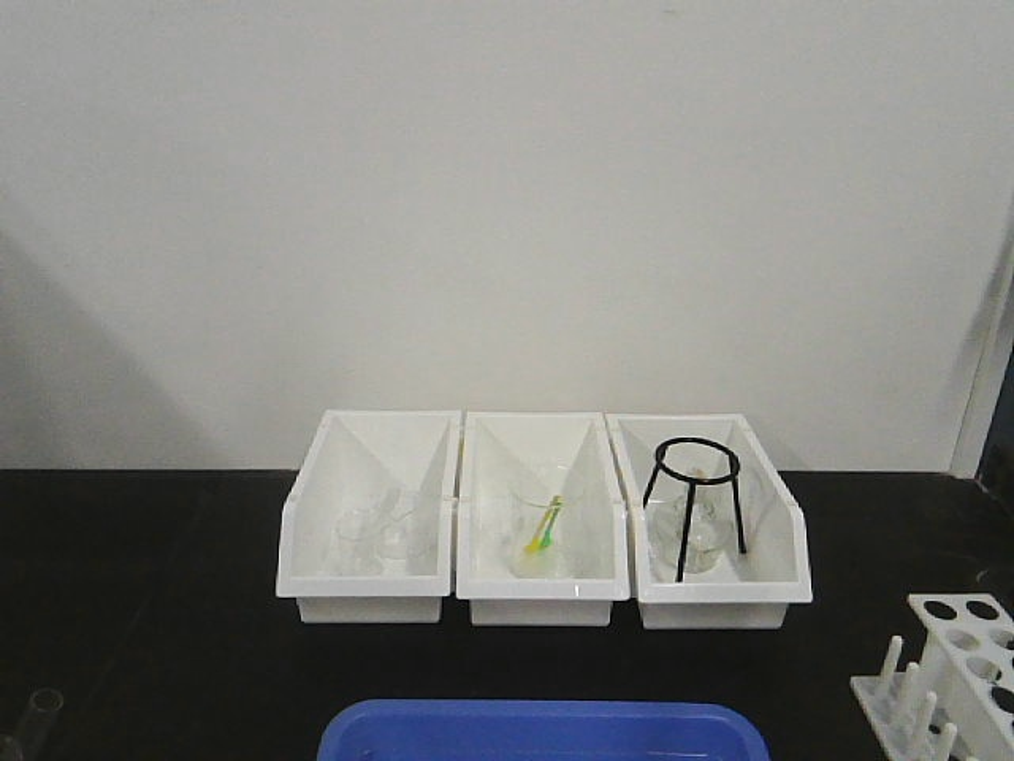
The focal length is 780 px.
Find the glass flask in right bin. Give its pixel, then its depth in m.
(705, 549), 0.813 m
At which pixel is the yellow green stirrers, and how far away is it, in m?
(541, 541), 0.816 m
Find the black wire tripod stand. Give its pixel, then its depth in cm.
(735, 457), 84.6 cm
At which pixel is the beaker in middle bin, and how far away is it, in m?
(539, 492), 0.893 m
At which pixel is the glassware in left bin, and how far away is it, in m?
(363, 543), 0.824 m
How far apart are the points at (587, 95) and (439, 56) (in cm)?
15.4
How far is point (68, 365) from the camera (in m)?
0.921
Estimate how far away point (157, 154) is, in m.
0.825
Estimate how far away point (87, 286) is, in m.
0.881
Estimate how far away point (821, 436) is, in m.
0.967
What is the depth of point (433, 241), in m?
0.860
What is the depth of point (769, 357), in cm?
91.7
